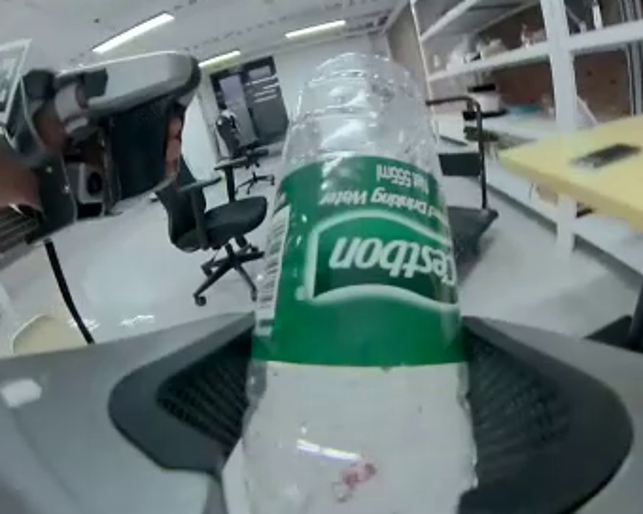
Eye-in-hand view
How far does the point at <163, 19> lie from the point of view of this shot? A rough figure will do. 2.3 meters.
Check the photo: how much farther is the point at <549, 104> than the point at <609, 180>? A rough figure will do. 1.1 meters.
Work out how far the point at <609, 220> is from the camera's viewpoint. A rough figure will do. 0.9 meters.
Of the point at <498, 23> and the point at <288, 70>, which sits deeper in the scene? The point at <288, 70>.
